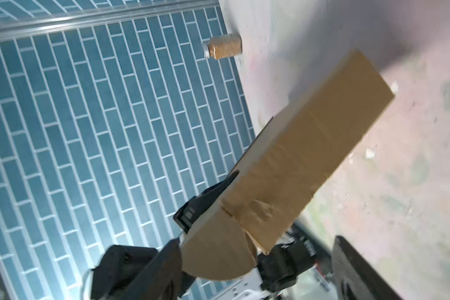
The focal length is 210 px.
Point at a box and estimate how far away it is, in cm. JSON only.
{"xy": [312, 134], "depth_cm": 16.6}
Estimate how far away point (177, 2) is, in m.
0.75
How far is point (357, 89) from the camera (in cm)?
17.9
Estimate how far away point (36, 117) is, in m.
0.63
